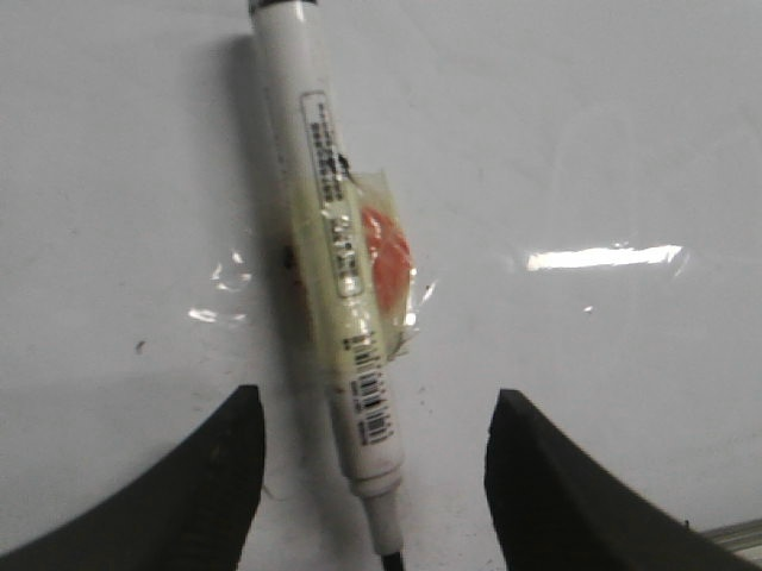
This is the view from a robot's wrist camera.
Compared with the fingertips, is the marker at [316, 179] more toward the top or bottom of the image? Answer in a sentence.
The marker at [316, 179] is closer to the top edge than the fingertips.
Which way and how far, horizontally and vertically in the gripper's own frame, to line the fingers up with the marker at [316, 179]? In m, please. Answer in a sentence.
To center the marker at [316, 179] on the tool axis, the gripper moves 0.014m to the left and 0.044m up.
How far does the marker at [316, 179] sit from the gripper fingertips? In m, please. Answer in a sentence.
From the fingertips, the distance to the marker at [316, 179] comes to 0.054m.
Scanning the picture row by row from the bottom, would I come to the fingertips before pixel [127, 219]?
Yes.
